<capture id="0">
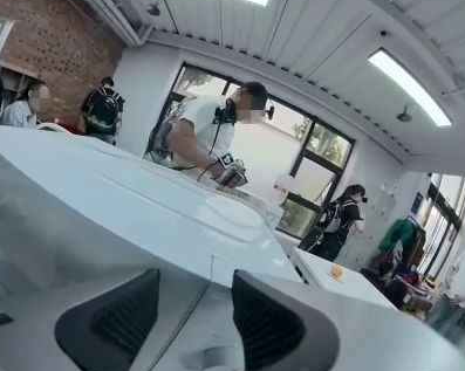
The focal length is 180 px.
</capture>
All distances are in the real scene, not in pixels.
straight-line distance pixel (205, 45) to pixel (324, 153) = 9.6 feet
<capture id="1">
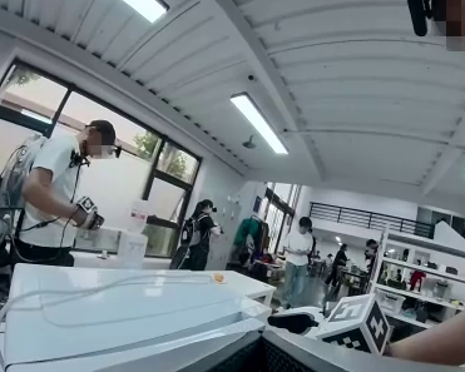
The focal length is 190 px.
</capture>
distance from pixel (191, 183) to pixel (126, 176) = 4.5 feet
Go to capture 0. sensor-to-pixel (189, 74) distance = 9.6 feet
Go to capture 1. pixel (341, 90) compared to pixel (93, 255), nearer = pixel (341, 90)
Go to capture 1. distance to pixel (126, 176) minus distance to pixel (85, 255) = 2.4 feet
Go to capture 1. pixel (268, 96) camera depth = 7.8 feet
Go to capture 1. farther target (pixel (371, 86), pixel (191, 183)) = pixel (191, 183)
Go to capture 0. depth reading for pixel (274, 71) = 8.8 feet
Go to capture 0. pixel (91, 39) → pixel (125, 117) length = 4.8 feet
